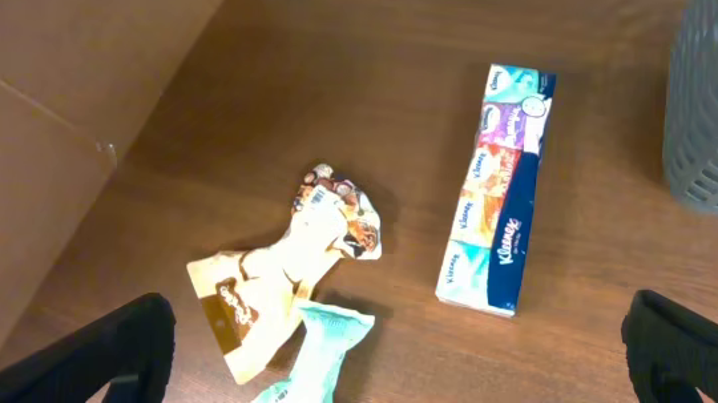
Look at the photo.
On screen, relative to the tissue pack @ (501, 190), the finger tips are lower.
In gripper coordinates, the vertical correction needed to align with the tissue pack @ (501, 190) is 14.0 centimeters down.
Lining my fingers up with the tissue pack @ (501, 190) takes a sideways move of 8.5 centimeters right.
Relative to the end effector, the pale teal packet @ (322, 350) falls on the left.
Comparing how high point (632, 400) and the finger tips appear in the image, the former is lower.
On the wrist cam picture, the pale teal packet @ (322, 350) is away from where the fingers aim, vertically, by 27.5 centimeters down.
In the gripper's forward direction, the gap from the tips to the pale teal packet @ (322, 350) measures 22.6 centimeters.
